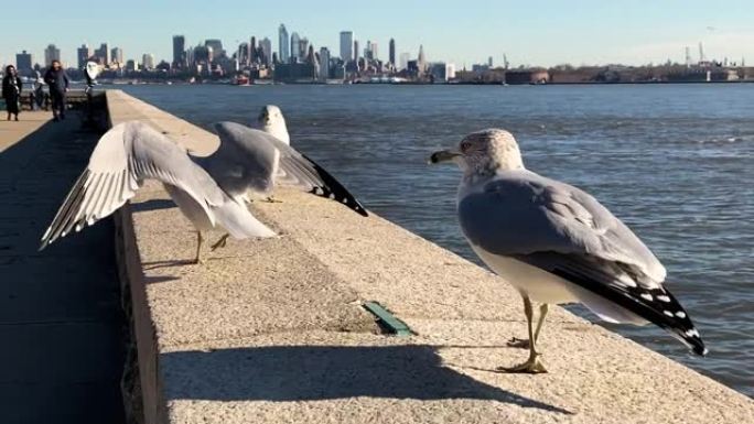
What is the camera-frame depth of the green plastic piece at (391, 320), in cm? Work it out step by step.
Opposite edges: (363, 302), (407, 336)
Real size parallel to the image plane ≈ 21.5 cm
Size in the image = √((407 − 363)² + (336 − 302)²) = 56 px
Focal length ≈ 990 px
Depth = focal length × real size ÷ size in the image = 990 × 21.5 ÷ 56 = 380.1 cm
